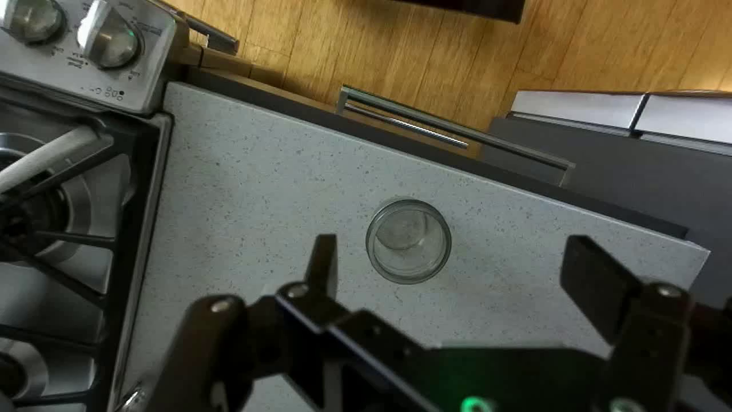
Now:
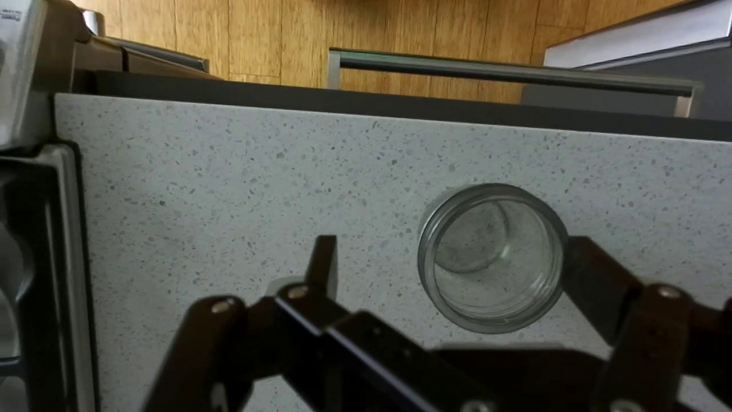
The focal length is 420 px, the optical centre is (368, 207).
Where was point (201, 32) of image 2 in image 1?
[228, 1]
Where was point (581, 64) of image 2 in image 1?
[539, 113]
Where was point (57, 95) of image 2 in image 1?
[169, 83]
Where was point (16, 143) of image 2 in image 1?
[144, 111]
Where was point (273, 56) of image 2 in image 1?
[287, 37]
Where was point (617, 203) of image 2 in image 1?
[494, 227]
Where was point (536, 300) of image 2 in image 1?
[426, 271]
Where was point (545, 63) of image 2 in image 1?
[514, 104]
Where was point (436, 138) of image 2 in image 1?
[395, 163]
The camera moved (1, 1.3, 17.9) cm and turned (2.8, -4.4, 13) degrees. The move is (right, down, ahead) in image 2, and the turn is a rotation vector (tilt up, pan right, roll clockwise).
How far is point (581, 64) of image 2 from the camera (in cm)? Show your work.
Same point in image 1: (539, 113)
Lens distortion: small
Without the rotation = (539, 113) rotated by (-2.8, 4.4, -13) degrees = (551, 91)
Disparity in x = 551 − 581 = -30 px
Pixels from centre = 551 − 368 = 183 px
Depth = (focal length × move right − pixels from centre × move ahead) ÷ disparity = (420 × 1 − 183 × 17.9) ÷ (-30) = (420 − 3275.7) ÷ (-30) = -2855.7 ÷ (-30) = 95.2 cm
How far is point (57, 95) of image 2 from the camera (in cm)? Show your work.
Same point in image 1: (169, 83)
Lens distortion: small
Without the rotation = (169, 83) rotated by (-2.8, 4.4, -13) degrees = (190, 151)
Disparity in x = 190 − 57 = 133 px
Pixels from centre = 190 − 368 = -178 px
Depth = (focal length × move right − pixels from centre × move ahead) ÷ disparity = (420 × 1 − (-178) × 17.9) ÷ 133 = (420 − (-3186.2)) ÷ 133 = 3606.2 ÷ 133 = 27.1 cm
